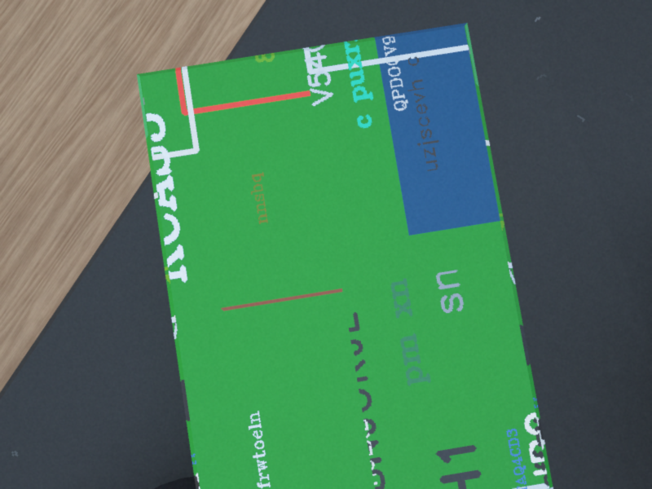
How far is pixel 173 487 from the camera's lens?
30.4 centimetres

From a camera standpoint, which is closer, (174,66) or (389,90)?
(389,90)

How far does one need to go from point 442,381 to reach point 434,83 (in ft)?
0.18

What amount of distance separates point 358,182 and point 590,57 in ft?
0.65

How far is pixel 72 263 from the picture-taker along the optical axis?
3.846 feet

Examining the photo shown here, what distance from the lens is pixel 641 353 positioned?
0.34 m

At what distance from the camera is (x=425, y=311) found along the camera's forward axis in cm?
17.7

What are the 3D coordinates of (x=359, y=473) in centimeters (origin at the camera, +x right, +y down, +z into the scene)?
(0.6, 4.1, 17.4)

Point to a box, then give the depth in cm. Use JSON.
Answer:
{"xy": [341, 270], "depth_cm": 17.8}

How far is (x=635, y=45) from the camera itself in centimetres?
34.8

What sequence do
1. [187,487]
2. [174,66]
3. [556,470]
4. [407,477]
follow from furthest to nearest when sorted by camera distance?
[174,66] > [556,470] > [187,487] > [407,477]

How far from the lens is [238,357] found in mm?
176

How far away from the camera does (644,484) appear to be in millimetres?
330

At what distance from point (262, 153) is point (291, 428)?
50 mm

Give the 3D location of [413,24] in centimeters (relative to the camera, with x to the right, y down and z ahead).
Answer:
(3.1, -7.8, 34.9)

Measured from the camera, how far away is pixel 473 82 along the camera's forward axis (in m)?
0.18

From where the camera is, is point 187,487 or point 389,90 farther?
point 187,487

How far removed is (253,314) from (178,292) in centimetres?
1.4
